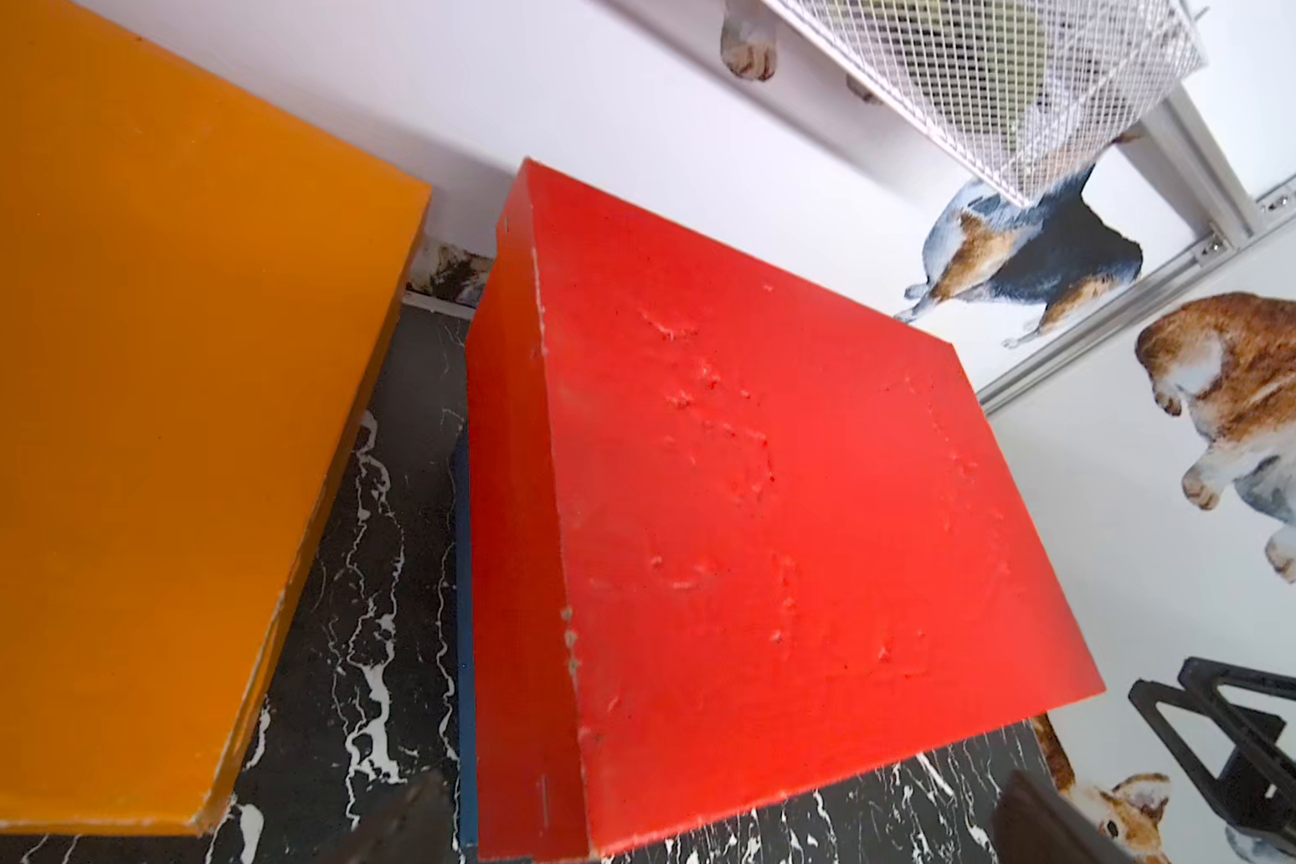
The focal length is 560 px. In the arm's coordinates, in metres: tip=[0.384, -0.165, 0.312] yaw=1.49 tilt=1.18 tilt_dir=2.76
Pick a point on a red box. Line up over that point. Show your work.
Red box: pixel (769, 604)
Spot straight below the gripper: (574, 836)
Error right in the picture ≈ 0.060 m
Error up in the picture ≈ 0.071 m
Picture right, in the arm's axes = (cos(yaw), sin(yaw)) = (cos(1.49), sin(1.49)) = (0.081, 0.997)
Picture up, in the arm's axes = (-sin(yaw), cos(yaw)) = (-0.997, 0.081)
Move = error right × picture right + error up × picture up = 0.060 × (0.081, 0.997) + 0.071 × (-0.997, 0.081) = (-0.066, 0.066) m
Target = tip + move = (0.384, -0.165) + (-0.066, 0.066) = (0.318, -0.099) m
Length of the move = √((-0.066)² + 0.066²) = 0.093 m
Lined up before moving (within 0.02 m)? 0.093 ≥ 0.02, so no
